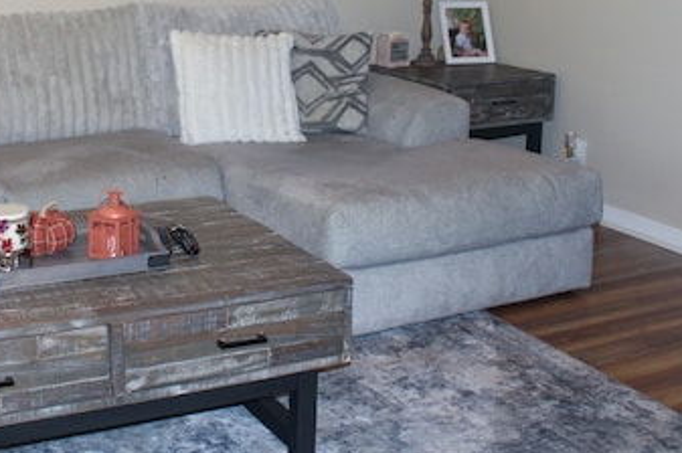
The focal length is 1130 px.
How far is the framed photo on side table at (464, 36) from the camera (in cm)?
506.2
